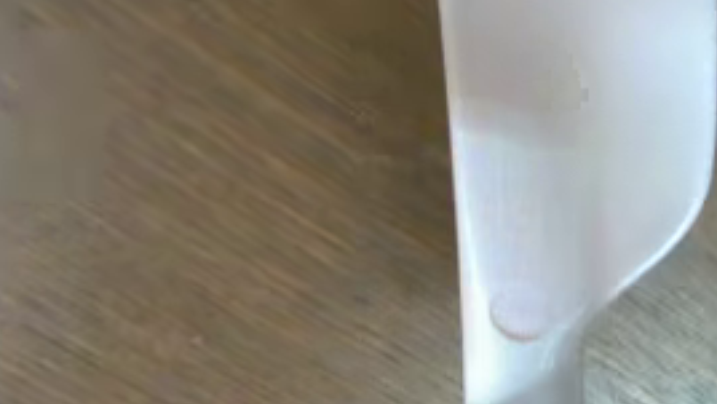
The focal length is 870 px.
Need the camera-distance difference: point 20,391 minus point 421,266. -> 2.7 cm
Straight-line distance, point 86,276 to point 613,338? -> 9.2 cm
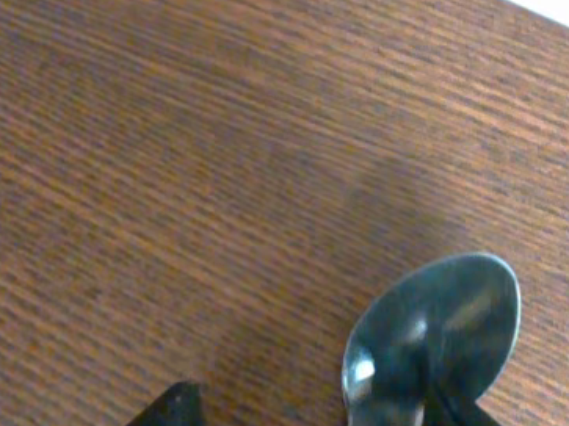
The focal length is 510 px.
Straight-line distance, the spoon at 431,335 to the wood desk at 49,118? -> 9.1 cm
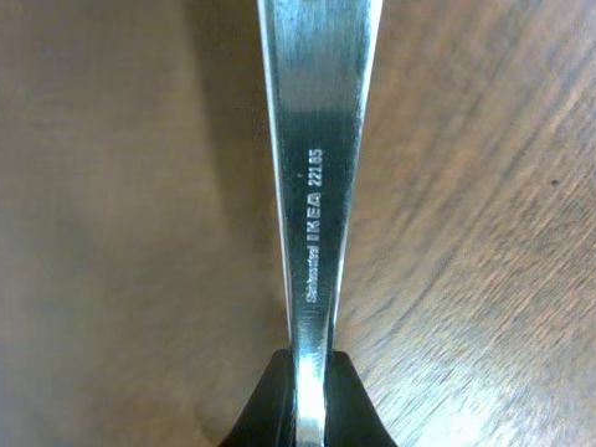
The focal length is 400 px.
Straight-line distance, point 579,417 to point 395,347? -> 5.5 cm
